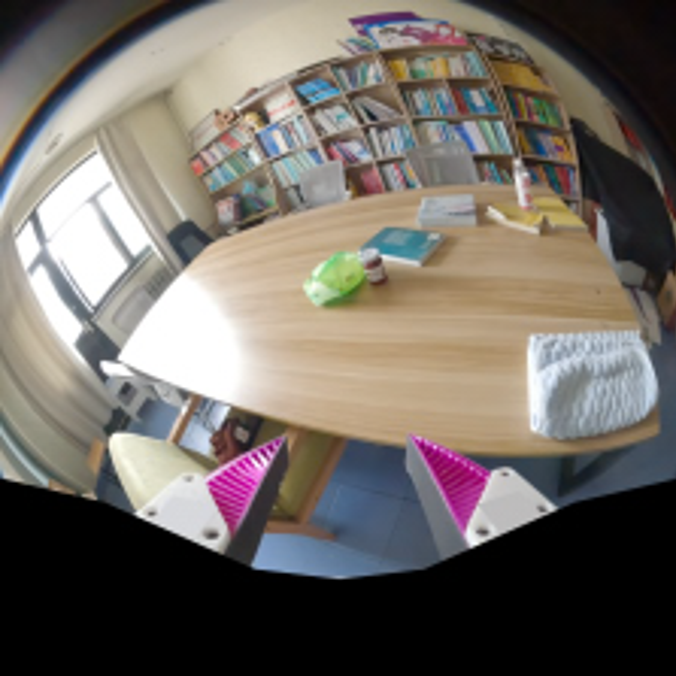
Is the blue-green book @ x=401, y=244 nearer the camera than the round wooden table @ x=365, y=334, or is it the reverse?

The round wooden table, I think.

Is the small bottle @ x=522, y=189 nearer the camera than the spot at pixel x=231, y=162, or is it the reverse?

The small bottle @ x=522, y=189, I think.

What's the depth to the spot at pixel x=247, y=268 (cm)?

117.8 centimetres.

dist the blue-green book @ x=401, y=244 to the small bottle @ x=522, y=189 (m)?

Roughly 0.525 metres.

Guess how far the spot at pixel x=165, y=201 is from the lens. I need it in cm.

202.8 centimetres from the camera.

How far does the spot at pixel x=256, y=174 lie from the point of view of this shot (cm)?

Somewhere near 231.0 centimetres.

